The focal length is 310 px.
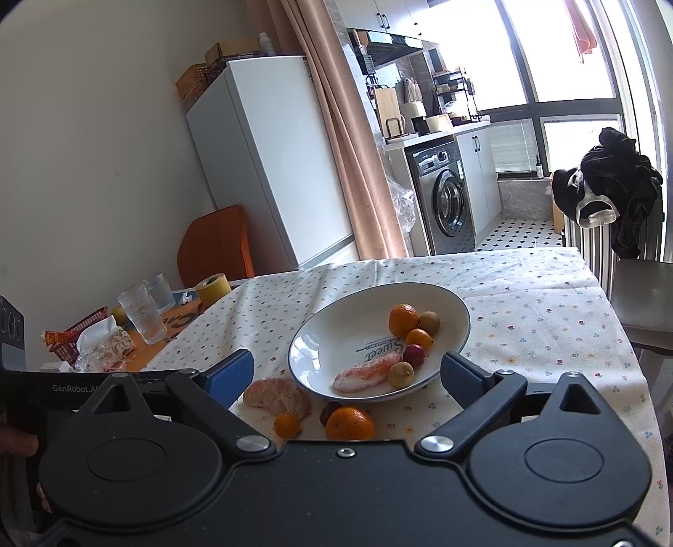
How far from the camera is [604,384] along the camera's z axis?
19.7cm

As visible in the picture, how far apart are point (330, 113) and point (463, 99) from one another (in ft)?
5.769

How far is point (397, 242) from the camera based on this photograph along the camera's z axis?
147.9 centimetres

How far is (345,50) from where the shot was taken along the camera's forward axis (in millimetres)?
1158

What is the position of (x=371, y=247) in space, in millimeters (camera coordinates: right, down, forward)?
(119, -139, 1429)

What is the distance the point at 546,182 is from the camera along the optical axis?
2162 mm

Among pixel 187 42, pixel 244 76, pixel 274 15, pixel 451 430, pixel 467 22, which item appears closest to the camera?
pixel 451 430

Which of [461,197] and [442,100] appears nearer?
[461,197]

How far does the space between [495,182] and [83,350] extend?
113.48 inches

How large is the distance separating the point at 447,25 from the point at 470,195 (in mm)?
1691

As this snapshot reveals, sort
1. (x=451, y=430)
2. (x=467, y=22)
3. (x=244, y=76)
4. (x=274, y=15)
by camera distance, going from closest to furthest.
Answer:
(x=451, y=430), (x=244, y=76), (x=274, y=15), (x=467, y=22)

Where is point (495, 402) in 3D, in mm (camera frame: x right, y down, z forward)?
(39, 32, 70)

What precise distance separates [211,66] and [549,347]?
4.831 feet

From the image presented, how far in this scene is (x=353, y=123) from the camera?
125.7 cm

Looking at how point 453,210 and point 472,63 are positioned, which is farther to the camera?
point 472,63

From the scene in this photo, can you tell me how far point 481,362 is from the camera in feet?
0.965

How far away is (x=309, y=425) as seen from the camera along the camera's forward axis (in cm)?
28.9

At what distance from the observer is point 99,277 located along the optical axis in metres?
1.088

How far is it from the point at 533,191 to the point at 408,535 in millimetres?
2890

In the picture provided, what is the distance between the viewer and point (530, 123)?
2.094 meters

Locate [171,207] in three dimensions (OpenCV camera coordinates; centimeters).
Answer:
(-83.7, -33.9, 132.0)

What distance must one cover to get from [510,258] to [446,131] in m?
1.696

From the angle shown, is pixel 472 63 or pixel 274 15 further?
pixel 472 63
